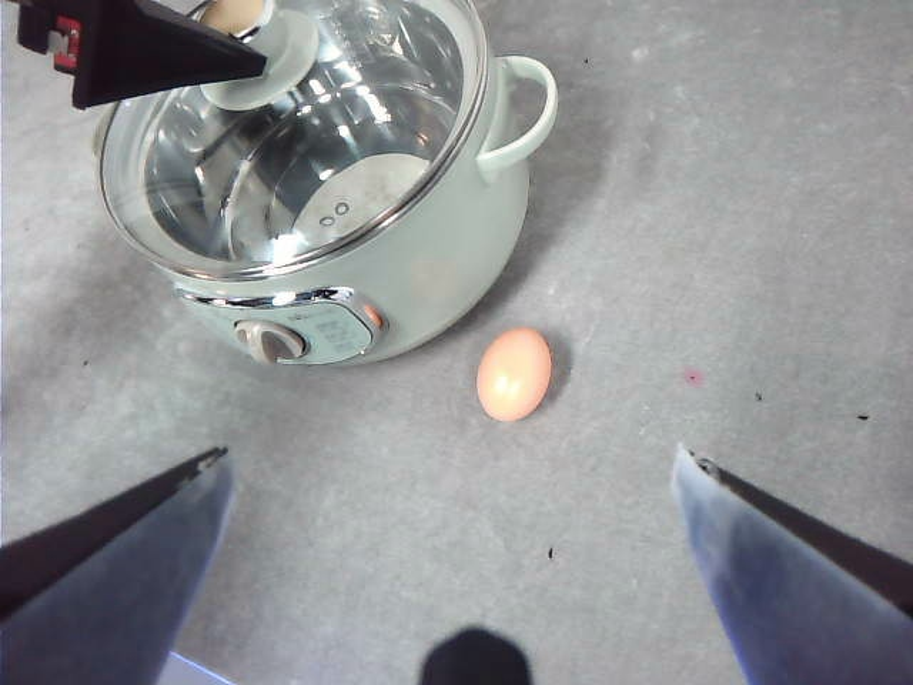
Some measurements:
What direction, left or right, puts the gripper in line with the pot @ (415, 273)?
left

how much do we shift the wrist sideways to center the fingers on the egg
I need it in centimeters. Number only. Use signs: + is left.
-2.8

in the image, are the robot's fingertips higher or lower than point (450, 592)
higher

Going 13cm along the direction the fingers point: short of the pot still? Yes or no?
yes

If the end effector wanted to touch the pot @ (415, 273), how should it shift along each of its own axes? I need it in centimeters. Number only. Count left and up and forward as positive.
2.8, -2.1, 22.8

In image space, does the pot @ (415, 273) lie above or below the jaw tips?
above

